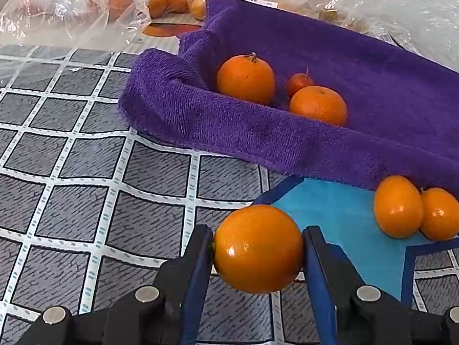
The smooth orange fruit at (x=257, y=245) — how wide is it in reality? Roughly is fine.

Approximately 3 cm

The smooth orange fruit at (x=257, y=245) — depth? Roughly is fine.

Approximately 10 cm

